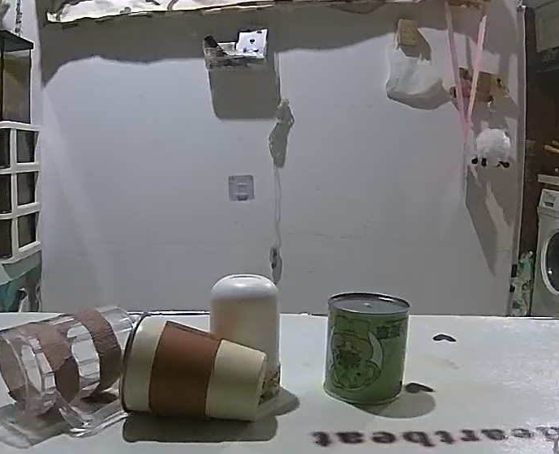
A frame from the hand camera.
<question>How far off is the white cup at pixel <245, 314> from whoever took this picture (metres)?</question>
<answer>0.50</answer>
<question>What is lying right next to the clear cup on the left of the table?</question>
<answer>A cream cup with a brown band is lying next to the clear cup.</answer>
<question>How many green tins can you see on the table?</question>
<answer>There is one green tin on the table.</answer>
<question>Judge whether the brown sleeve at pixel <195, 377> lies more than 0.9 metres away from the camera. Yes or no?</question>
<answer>no</answer>
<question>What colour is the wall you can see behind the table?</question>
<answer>White or light grey</answer>
